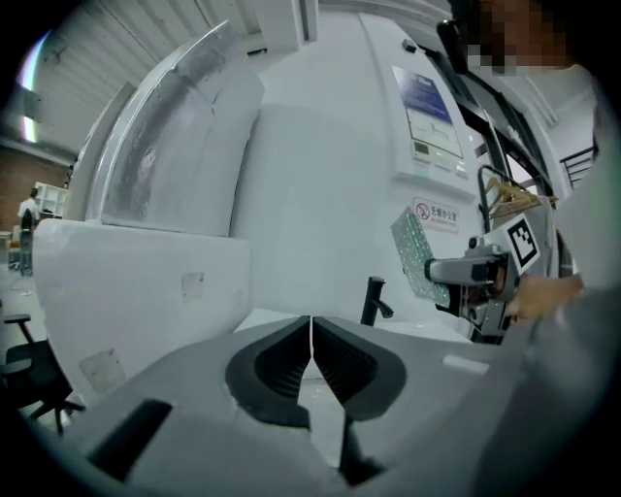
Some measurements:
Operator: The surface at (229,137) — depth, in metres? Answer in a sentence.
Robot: Looking through the camera, the surface at (229,137) is about 0.356 metres away.
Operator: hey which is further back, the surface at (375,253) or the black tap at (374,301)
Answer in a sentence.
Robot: Depth comparison of the surface at (375,253) and the black tap at (374,301): the farther is the surface at (375,253).
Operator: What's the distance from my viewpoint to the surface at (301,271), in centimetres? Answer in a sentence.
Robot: Seen from the camera, the surface at (301,271) lies at a depth of 49.1 centimetres.
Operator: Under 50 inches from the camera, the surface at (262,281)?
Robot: Yep
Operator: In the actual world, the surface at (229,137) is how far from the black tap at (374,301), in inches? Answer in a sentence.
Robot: A string stretched from the surface at (229,137) to the black tap at (374,301) would measure 25.3 inches.
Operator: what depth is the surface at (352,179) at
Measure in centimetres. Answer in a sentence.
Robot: The surface at (352,179) appears at a camera distance of 49.6 centimetres.
